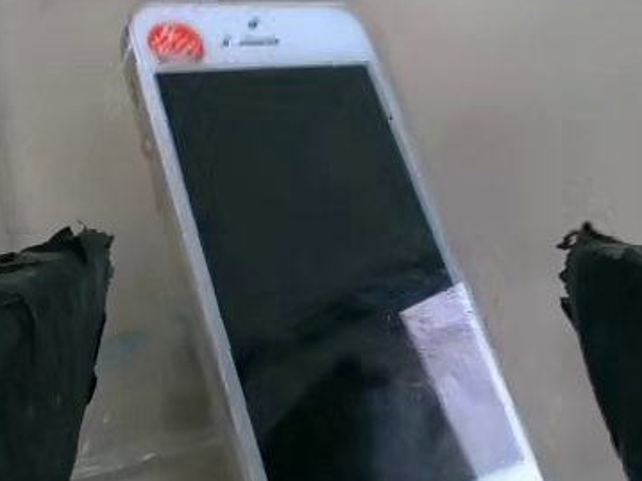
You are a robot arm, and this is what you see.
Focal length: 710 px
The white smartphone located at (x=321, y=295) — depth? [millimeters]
Estimated at 122 mm.

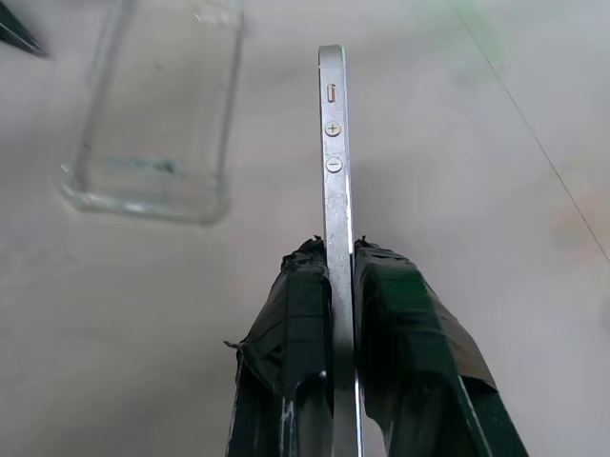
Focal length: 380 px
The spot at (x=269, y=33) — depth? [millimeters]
Estimated at 203 mm.

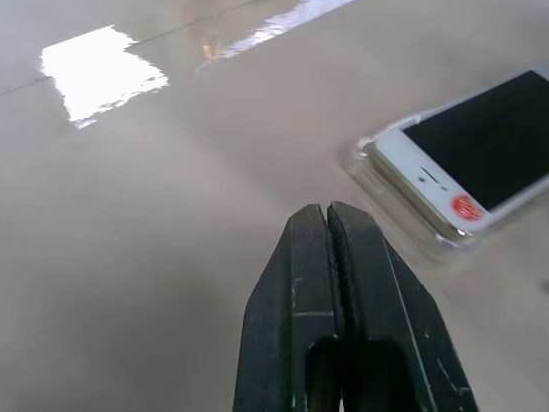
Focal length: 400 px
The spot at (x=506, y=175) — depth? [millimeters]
Estimated at 153 mm.

